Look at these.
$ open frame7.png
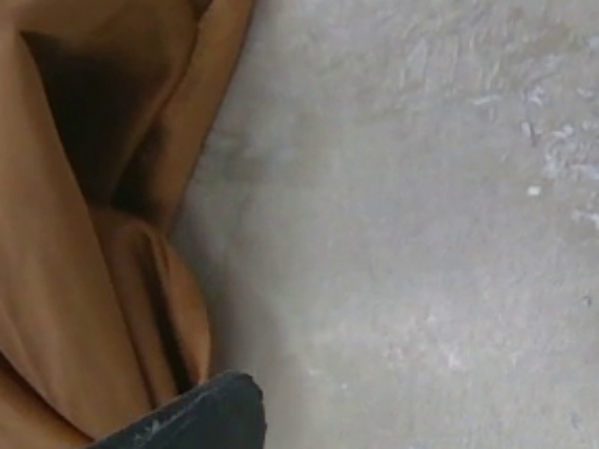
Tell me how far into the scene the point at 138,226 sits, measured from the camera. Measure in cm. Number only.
26.2
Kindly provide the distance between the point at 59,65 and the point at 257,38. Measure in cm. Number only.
5.3
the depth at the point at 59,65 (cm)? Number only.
27.2
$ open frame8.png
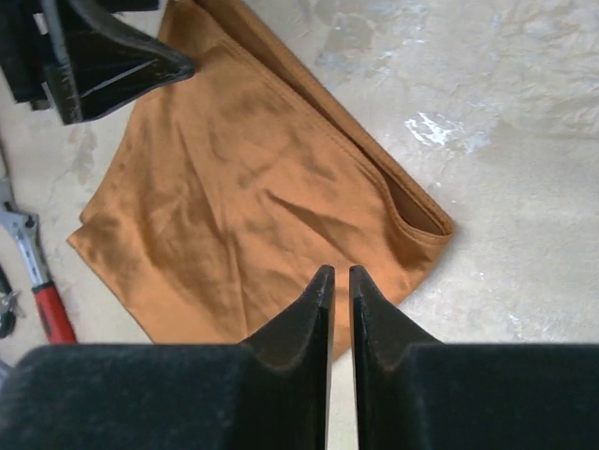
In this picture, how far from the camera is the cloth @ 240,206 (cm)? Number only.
29.3
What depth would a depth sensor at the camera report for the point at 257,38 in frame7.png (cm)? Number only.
27.6
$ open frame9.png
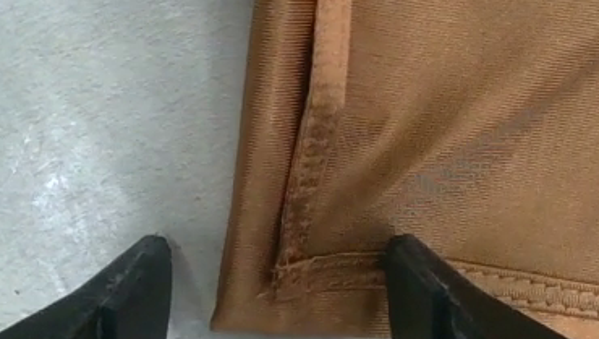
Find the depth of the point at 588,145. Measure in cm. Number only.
15.0
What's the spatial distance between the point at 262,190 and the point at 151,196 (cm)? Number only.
2.5
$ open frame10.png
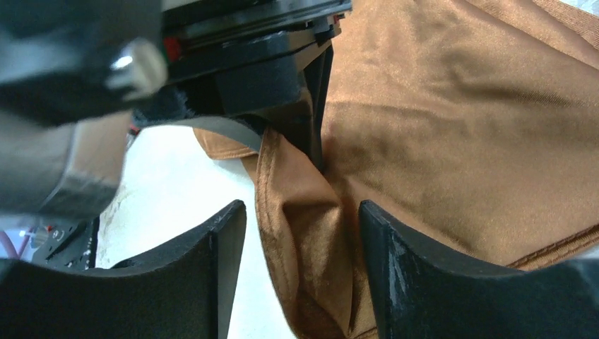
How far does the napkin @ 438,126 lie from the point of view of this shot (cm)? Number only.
16.6
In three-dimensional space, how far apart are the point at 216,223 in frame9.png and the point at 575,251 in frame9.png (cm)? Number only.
8.0
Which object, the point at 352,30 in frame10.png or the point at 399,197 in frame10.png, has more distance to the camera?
point at 352,30 in frame10.png
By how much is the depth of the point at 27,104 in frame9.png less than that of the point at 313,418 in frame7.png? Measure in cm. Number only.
11.9
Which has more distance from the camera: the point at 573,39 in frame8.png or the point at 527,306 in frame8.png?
point at 527,306 in frame8.png
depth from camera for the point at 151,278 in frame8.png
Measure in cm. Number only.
35.9
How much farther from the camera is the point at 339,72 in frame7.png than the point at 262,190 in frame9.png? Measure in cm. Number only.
11.8
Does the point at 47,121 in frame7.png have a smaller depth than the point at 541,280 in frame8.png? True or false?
false
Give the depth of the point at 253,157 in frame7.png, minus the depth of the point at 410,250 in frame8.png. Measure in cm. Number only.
5.3
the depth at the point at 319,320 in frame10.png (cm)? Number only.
13.5
